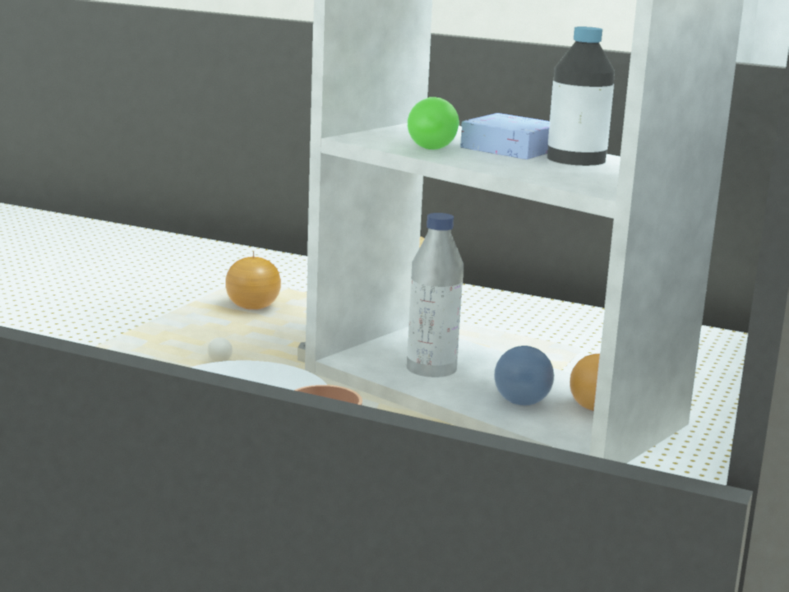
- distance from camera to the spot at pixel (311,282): 4.8 ft
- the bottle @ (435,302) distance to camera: 4.7 ft
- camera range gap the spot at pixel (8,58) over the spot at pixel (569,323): 1.5 ft
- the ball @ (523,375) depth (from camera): 4.4 ft
